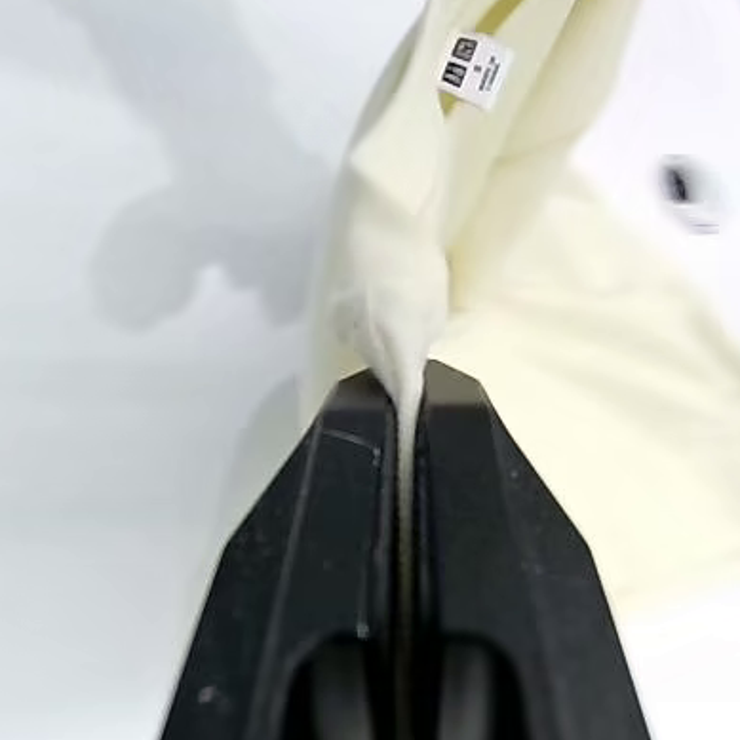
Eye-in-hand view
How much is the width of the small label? Roughly 0.6 inches.
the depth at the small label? Roughly 5.0 inches.
